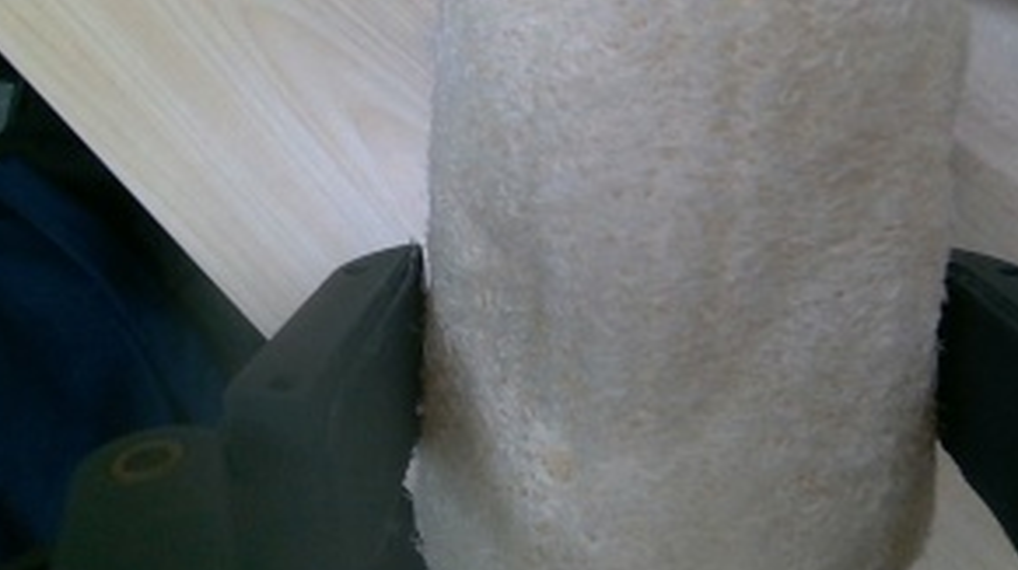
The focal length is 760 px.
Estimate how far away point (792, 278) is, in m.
0.073
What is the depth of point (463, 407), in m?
0.083
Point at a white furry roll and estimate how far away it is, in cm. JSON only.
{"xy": [704, 50], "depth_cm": 6.7}
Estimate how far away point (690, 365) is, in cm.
7.3
